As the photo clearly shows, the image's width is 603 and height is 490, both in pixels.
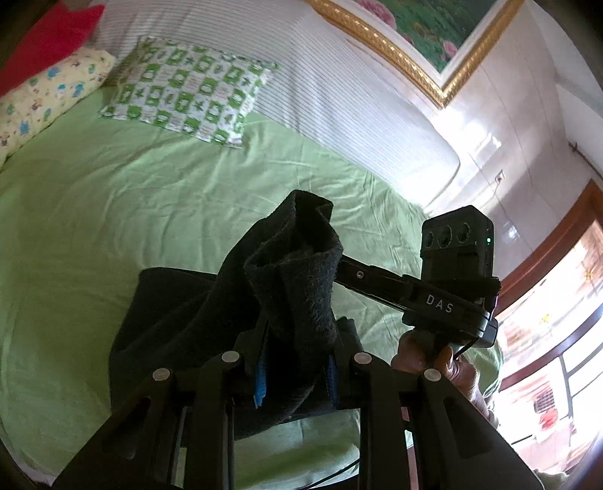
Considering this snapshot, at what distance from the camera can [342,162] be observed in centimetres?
62.6

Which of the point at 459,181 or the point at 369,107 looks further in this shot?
the point at 459,181

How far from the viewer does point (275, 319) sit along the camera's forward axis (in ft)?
0.28

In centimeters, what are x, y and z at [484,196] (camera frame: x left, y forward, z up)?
(-128.6, 115.8, 37.6)

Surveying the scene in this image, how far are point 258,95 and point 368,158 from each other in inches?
15.08

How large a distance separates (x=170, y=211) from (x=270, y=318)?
282mm

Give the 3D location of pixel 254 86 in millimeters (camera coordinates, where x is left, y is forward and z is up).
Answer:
(93, 417, 371)

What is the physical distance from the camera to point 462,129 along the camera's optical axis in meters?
0.77

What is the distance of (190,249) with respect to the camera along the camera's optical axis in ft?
0.93

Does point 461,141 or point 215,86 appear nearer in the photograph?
point 215,86

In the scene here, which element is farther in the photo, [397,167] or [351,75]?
[397,167]

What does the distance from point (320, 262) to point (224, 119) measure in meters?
0.47

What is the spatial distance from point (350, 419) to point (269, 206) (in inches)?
14.79

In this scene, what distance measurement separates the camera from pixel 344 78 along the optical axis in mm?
474

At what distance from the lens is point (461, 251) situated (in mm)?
150

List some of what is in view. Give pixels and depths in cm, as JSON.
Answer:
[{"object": "green sheet", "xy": [112, 211], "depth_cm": 23.9}, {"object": "striped headboard", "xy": [339, 86], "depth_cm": 48.6}]

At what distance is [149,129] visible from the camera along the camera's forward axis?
0.36 meters

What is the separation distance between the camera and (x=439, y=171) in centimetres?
76.5
